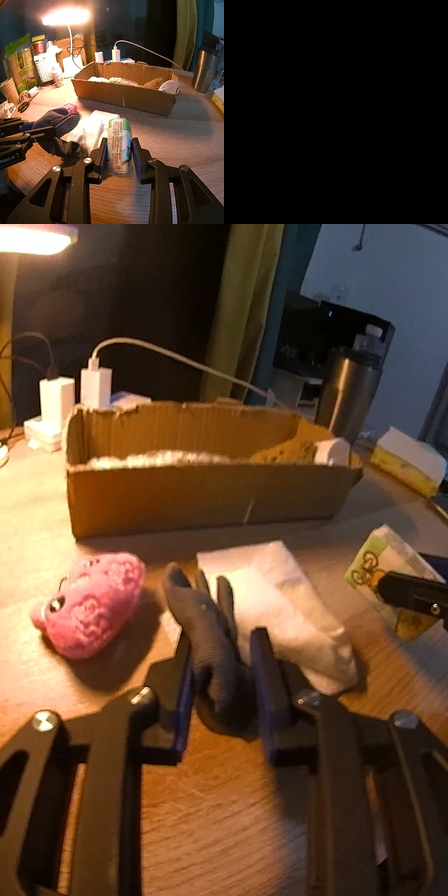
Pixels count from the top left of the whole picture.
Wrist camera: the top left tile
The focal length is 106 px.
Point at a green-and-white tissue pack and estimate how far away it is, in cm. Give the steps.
Position in the image: (120, 143)
Edge pixels: (107, 145), (131, 145)
Span in pixels = 131 - 107 = 24 px
Real span ≈ 2.5 cm
Distance = focal length · real span / span in pixels = 106 · 2.5 / 24 = 11.0 cm
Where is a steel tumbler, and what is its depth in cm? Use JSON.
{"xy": [205, 69], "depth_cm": 24.0}
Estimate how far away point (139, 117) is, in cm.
23.6
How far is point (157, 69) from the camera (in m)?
0.275
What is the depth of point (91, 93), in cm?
26.1
